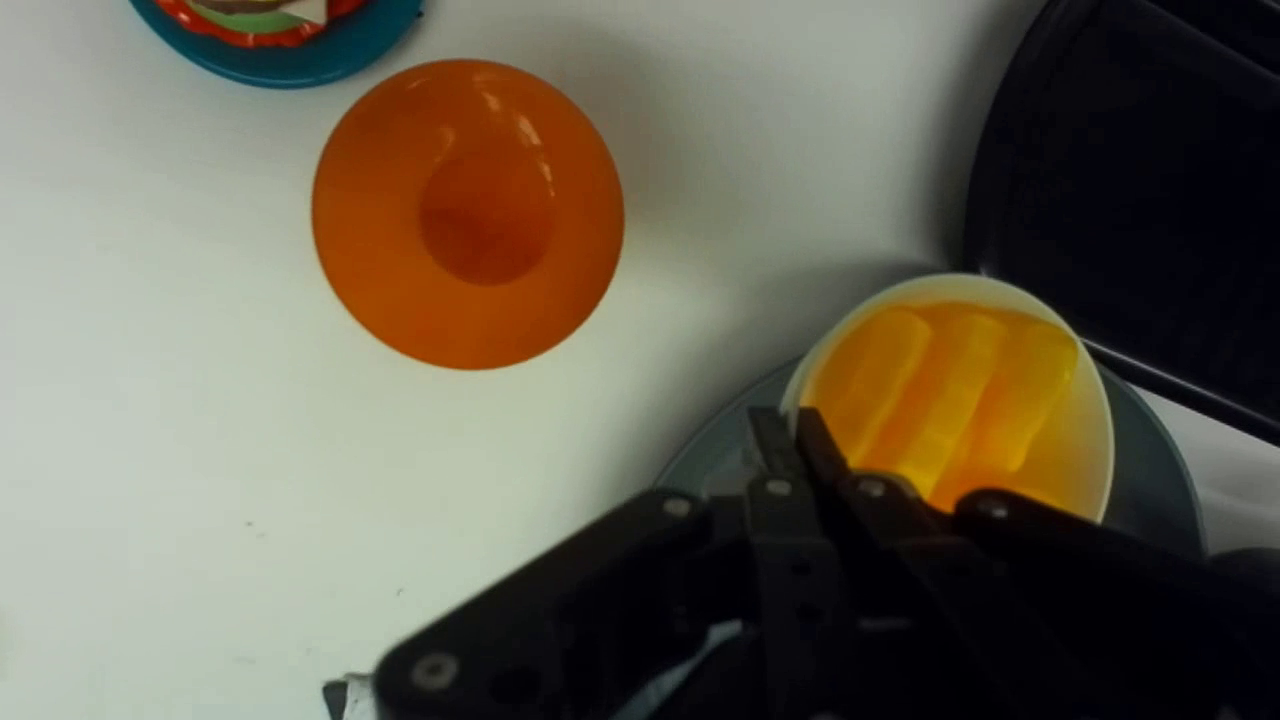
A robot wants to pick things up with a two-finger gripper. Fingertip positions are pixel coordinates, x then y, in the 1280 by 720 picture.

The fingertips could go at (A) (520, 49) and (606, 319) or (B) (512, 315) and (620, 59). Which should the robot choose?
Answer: A

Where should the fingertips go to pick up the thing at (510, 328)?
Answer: [[487, 51], [557, 351]]

